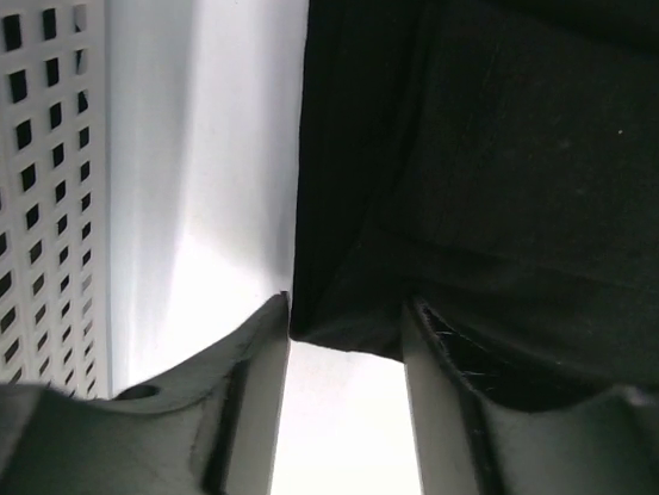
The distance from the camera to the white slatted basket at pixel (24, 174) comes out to 10.6 cm.
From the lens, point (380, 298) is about 15.4 cm away.
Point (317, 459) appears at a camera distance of 20.6 cm.
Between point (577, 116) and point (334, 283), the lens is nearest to point (577, 116).
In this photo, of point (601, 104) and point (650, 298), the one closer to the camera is point (601, 104).
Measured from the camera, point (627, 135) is 11.7 cm away.
